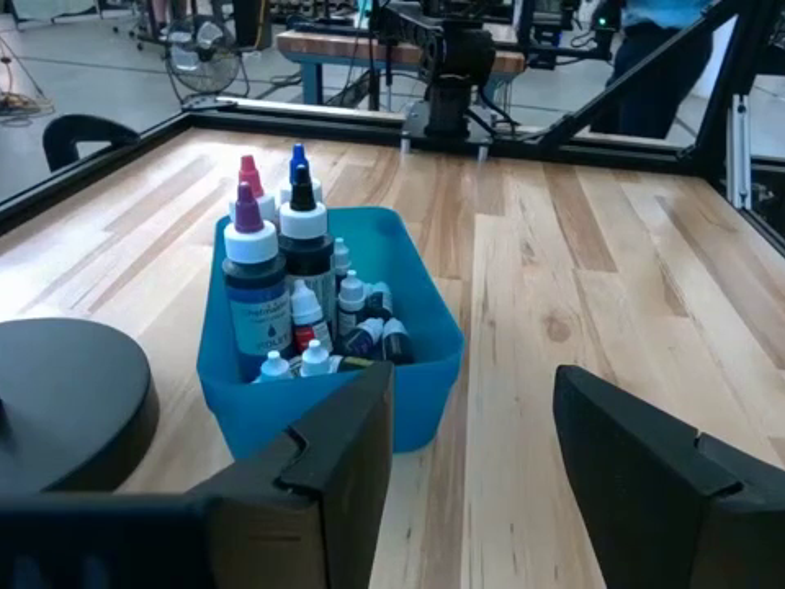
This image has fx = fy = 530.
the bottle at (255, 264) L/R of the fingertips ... left
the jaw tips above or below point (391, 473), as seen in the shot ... above
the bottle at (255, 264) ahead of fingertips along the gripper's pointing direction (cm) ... 16.7
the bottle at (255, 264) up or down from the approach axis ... down
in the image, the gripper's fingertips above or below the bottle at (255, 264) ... below
